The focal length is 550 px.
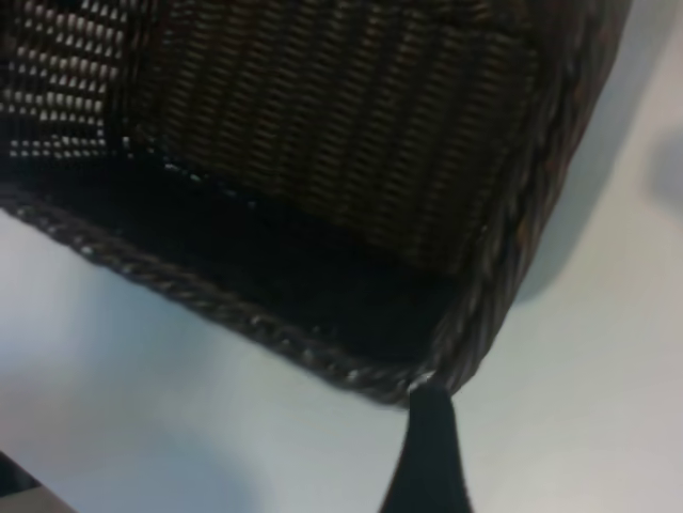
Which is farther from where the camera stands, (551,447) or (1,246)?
(1,246)

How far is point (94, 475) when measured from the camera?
14.73 inches

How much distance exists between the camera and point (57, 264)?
41.0 centimetres

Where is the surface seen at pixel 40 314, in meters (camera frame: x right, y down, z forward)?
(-0.225, 0.052, 0.408)

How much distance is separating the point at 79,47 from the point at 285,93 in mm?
127

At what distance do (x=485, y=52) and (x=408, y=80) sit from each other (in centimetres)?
4.0

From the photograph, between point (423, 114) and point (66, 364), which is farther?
point (66, 364)

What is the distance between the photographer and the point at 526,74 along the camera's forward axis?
0.874 feet

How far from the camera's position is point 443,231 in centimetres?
27.5

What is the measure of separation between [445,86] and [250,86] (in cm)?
11.4

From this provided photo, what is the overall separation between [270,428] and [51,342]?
185mm

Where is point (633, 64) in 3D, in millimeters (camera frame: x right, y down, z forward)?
(147, -92, 281)

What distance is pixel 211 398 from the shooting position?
1.149ft

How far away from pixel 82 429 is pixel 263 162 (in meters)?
0.232

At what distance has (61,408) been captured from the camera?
0.393 m

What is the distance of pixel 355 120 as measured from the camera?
0.295 meters

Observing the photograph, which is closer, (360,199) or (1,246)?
(360,199)

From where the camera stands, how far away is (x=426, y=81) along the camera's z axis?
282 mm

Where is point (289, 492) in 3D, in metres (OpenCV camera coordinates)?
(-0.032, 0.144, 0.321)

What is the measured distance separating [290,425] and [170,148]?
0.605 feet

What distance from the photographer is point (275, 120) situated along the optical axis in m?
0.312
